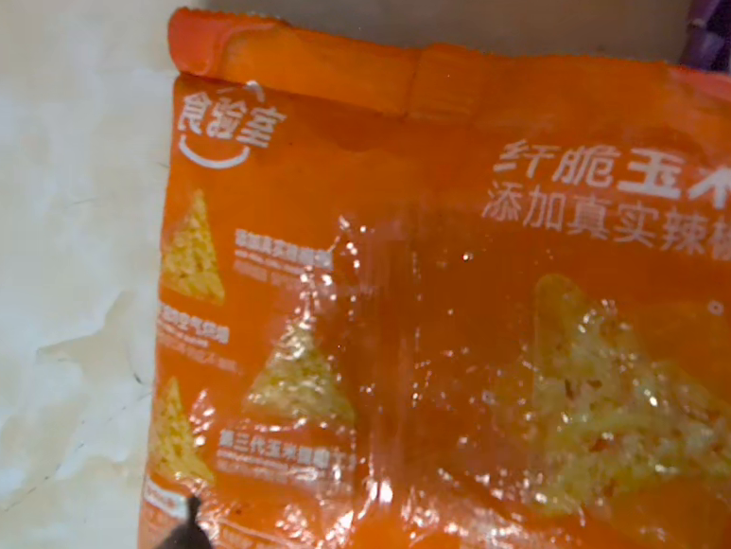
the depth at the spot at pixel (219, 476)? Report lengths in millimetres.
Around 127 mm.
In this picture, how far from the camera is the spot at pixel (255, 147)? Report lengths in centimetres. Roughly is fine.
Around 12 cm.
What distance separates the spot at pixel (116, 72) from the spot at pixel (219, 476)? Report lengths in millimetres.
Around 86 mm.
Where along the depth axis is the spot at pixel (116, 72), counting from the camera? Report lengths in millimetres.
Around 153 mm.
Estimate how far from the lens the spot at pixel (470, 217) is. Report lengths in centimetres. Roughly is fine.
Around 10 cm.
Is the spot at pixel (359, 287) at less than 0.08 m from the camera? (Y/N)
N.
